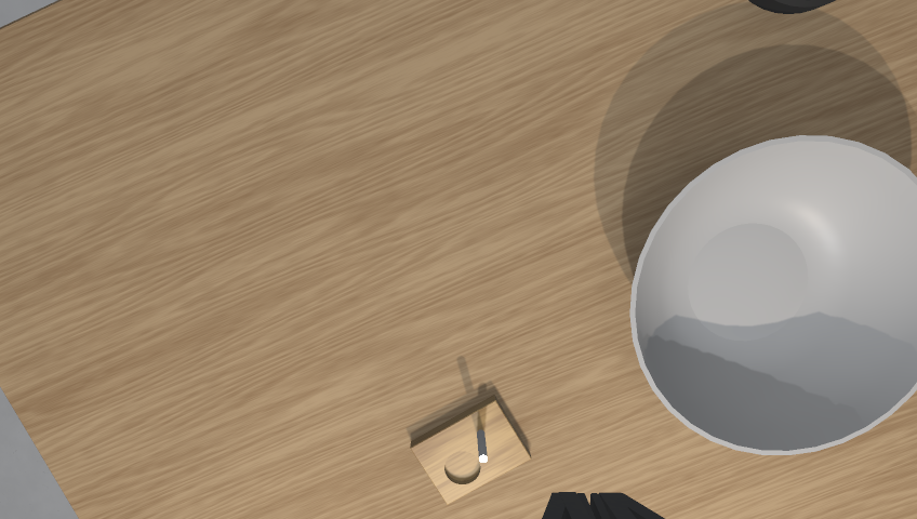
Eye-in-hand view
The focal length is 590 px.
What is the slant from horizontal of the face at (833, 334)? 41°
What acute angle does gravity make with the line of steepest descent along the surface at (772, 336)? 81°
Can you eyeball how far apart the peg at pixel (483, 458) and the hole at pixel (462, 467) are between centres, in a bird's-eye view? 28 mm
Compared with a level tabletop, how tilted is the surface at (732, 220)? 11°
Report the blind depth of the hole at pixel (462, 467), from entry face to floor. 4 mm
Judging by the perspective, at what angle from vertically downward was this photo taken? 10°
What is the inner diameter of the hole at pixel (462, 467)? 24 mm
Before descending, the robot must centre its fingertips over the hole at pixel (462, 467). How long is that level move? 149 mm
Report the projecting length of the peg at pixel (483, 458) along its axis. 33 mm
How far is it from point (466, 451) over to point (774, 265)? 235 mm
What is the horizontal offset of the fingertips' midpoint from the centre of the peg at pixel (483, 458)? 124 mm
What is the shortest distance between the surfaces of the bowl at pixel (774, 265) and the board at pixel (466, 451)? 99 mm
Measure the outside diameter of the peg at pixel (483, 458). 5 mm
